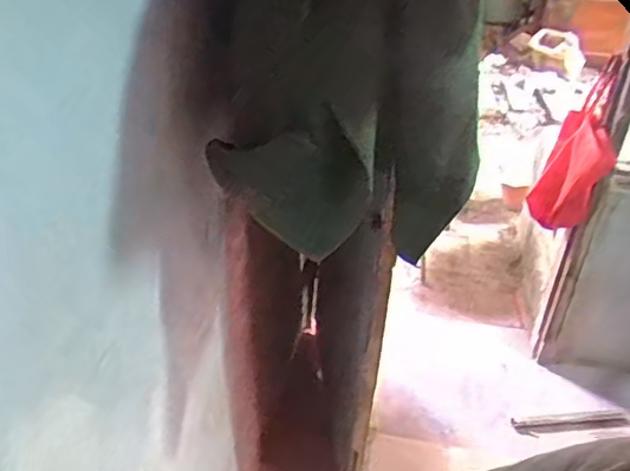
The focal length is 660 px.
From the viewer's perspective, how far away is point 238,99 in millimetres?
1044

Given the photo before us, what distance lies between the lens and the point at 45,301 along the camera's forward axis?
698mm

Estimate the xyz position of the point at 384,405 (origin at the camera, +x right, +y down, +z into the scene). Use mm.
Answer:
(216, 528, 2060)

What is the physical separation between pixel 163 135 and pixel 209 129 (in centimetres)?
8.0

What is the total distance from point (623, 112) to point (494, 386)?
0.93 metres

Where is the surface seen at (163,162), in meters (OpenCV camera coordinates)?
(-0.268, -0.130, 1.174)

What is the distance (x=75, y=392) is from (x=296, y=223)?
434mm

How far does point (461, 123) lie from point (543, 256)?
1464 mm

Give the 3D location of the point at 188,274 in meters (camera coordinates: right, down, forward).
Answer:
(-0.259, 0.080, 1.358)

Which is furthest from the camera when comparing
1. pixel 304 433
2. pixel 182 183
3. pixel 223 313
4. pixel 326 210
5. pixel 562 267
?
pixel 562 267

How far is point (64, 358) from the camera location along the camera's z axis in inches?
29.38

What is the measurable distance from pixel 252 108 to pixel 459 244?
5.817 feet

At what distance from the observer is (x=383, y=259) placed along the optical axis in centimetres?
124.6

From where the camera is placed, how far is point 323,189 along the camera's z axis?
1.01 meters

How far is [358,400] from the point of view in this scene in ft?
5.02

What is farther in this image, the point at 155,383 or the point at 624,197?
the point at 624,197

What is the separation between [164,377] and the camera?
1.06 m

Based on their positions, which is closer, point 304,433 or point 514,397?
point 304,433

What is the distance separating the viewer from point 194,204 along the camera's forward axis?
126.3 cm

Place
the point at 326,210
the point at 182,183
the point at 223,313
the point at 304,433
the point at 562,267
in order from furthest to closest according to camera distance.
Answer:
the point at 562,267 > the point at 304,433 > the point at 223,313 > the point at 182,183 > the point at 326,210

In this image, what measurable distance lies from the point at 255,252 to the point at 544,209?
34.31 inches

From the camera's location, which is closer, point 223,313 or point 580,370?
point 223,313

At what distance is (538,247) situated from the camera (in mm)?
2376
